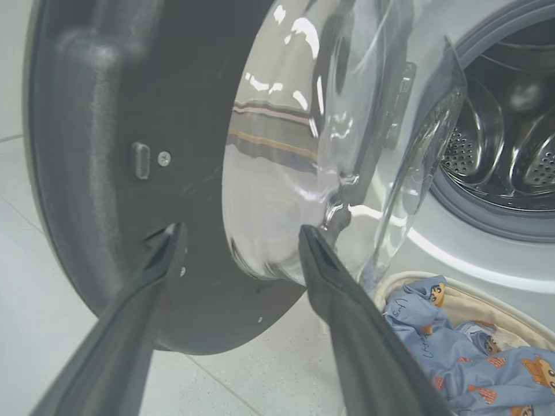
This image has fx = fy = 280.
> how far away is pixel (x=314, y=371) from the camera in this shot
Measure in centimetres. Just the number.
56.7
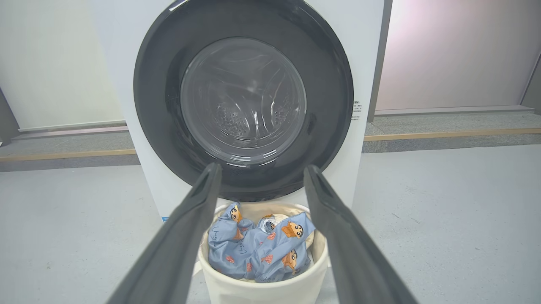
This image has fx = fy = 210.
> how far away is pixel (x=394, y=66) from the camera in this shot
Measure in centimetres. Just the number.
140.6
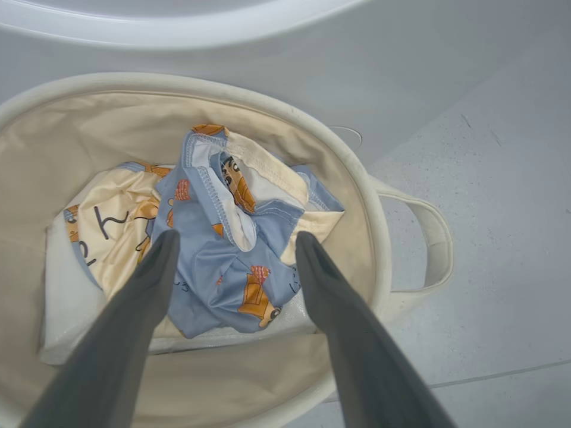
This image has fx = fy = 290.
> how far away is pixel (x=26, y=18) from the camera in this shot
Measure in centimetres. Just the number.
15.9
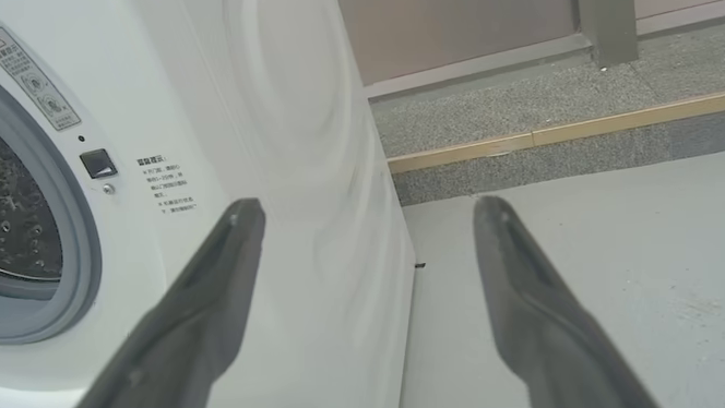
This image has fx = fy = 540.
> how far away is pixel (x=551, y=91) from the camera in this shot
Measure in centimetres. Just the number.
114.0
